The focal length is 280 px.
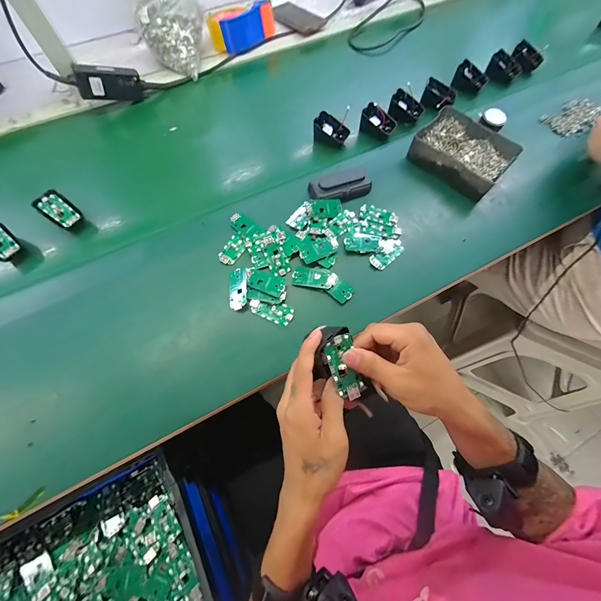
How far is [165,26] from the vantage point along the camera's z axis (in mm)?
601

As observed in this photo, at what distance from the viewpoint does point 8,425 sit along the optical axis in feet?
1.131

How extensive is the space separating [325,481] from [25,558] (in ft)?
1.464

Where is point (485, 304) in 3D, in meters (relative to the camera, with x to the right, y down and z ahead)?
(0.664, 0.016, 1.012)

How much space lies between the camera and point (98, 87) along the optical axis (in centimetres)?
56.3

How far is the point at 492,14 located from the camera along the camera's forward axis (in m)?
1.020

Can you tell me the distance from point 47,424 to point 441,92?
0.900 m

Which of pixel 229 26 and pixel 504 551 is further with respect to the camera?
pixel 229 26

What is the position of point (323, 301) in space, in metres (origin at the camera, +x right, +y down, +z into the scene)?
(0.037, 0.001, 0.441)

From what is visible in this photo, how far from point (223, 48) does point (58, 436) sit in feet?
2.775

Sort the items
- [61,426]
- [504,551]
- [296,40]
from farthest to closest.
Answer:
1. [296,40]
2. [61,426]
3. [504,551]

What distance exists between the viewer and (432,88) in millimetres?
593

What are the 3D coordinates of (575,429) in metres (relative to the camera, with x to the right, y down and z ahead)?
(0.981, 0.461, 1.006)

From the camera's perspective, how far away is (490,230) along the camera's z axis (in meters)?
0.499

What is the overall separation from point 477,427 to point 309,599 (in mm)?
219

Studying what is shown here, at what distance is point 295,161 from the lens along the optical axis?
0.959 m

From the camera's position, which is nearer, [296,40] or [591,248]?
[591,248]

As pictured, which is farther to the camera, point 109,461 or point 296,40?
point 296,40

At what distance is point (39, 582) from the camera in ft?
1.180

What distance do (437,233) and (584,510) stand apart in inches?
14.96

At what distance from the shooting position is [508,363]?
94.3cm

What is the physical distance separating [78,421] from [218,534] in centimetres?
26.4

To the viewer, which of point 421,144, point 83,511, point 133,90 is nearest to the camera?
point 83,511
